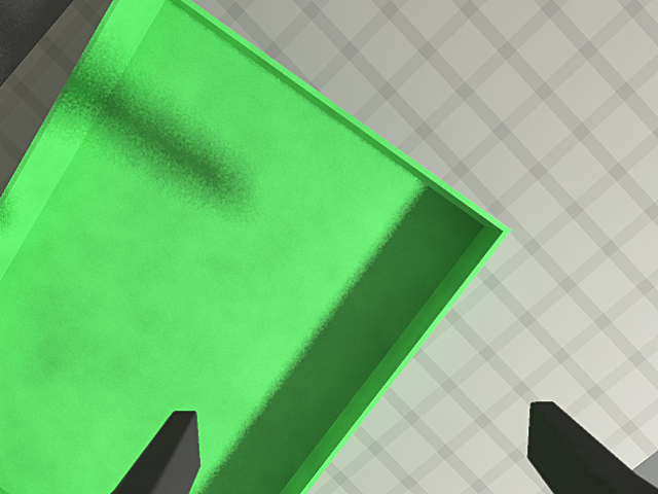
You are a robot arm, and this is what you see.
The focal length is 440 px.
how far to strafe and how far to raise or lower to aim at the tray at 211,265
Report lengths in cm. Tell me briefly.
I'd say 6.6 cm to the left and 2.8 cm up.

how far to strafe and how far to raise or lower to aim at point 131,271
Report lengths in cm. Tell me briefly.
I'd say 10.7 cm to the left and 2.4 cm up.

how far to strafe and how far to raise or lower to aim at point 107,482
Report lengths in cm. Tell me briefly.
I'd say 12.6 cm to the left and 9.0 cm down.

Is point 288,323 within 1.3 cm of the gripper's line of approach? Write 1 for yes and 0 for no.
0

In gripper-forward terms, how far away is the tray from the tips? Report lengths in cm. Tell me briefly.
Approx. 10.1 cm.

